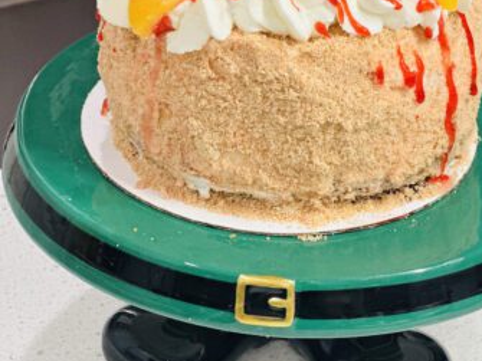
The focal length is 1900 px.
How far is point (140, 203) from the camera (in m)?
0.82
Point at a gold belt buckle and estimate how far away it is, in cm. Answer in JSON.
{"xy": [271, 301], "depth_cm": 76.6}
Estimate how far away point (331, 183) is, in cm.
81.4
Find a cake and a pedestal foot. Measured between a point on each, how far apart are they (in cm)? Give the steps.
Cake: at (297, 15), depth: about 78.4 cm
Pedestal foot: at (169, 354), depth: about 89.1 cm
Offset across the image: about 16.7 cm
Depth offset = 89.1 - 78.4 = 10.7 cm
Total distance = sqrt(offset across the image^2 + depth offset^2) = sqrt(16.7^2 + 10.7^2) = 19.8 cm
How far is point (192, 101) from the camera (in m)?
0.81
